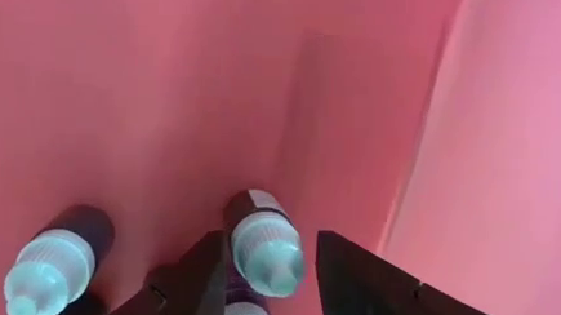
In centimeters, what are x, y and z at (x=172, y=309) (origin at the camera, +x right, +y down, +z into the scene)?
(-1.7, 2.4, 6.3)

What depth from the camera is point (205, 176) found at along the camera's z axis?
0.132 meters

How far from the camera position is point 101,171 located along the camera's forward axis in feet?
0.411

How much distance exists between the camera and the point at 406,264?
15.2cm

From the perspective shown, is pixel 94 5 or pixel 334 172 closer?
pixel 94 5

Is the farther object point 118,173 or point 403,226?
point 403,226

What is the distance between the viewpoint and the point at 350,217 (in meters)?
0.144

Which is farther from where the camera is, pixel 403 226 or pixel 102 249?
pixel 403 226

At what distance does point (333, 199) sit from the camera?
142 millimetres

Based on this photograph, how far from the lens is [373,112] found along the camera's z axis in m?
0.140

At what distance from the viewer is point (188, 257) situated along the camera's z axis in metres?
0.086

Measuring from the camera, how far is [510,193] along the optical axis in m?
0.156

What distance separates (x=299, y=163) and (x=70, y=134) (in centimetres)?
7.2

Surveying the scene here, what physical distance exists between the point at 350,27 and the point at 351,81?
0.016 m

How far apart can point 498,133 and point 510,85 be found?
16mm

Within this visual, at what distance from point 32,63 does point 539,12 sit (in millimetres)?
159

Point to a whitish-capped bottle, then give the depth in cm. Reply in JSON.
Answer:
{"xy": [263, 252], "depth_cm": 9.5}

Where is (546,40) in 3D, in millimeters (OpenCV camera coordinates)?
(87, -38, 149)
